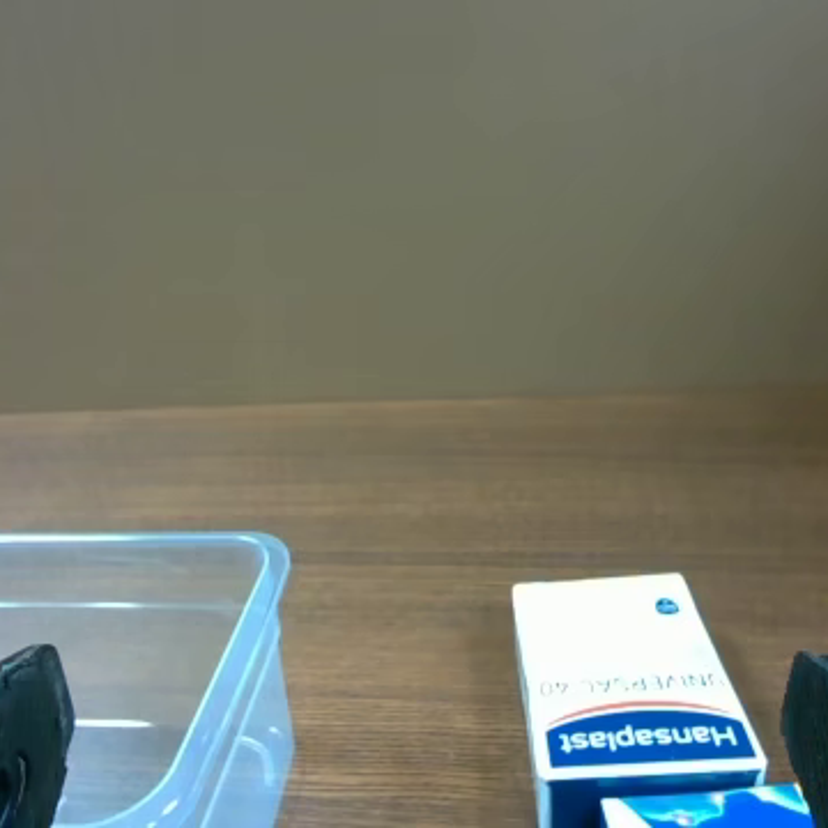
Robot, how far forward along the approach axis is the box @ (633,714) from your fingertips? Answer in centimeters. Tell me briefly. 13.6cm more.
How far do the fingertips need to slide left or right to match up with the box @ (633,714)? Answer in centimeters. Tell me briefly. Roughly 7.0cm to the right for the box @ (633,714).
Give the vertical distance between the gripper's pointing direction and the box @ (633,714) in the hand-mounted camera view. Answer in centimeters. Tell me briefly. 14.8cm down in the tool frame.
